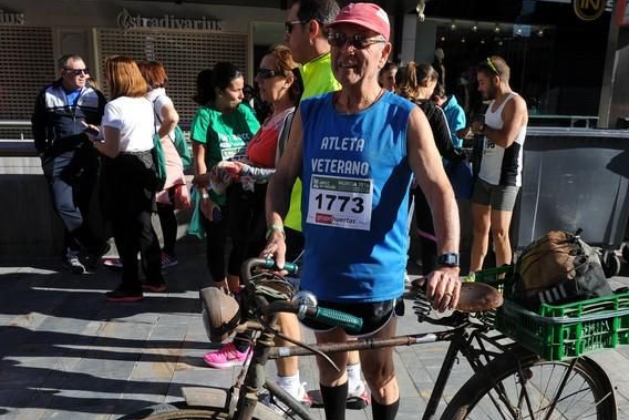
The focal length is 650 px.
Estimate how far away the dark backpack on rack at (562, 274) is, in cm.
216.6
